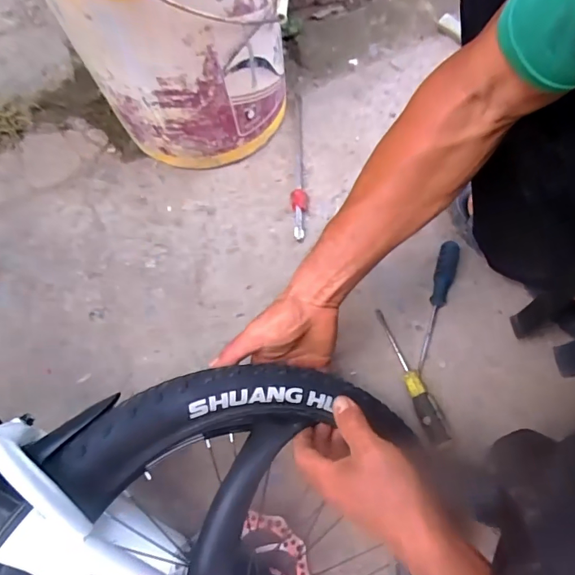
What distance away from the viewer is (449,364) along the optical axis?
582 millimetres

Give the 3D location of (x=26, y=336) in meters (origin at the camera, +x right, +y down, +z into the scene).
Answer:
(-0.352, 0.068, 0.642)

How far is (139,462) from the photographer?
0.399m

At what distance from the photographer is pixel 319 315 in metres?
0.458

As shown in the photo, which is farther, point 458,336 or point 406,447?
point 458,336

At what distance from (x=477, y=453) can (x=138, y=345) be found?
17.98 inches

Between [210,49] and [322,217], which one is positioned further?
[322,217]

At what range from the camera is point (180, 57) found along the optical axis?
547 mm

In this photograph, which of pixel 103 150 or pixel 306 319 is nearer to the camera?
pixel 306 319

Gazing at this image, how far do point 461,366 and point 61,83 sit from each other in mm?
806

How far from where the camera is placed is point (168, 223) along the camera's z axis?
0.698 metres

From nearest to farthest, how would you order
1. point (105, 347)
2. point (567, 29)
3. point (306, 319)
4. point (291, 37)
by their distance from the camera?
point (567, 29), point (306, 319), point (105, 347), point (291, 37)

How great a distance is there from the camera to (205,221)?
0.689 m

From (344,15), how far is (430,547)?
0.926 meters

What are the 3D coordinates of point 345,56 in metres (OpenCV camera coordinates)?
(0.107, -0.408, 0.804)

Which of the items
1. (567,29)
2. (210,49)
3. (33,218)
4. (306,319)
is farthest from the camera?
(33,218)

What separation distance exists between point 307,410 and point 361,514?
12.1 centimetres

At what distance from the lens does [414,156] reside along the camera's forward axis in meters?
0.360

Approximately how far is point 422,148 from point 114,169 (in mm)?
547

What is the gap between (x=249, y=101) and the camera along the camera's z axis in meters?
0.644

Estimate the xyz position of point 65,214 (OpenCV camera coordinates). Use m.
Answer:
(-0.327, -0.106, 0.705)

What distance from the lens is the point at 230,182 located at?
2.329ft

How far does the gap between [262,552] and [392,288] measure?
0.363 meters
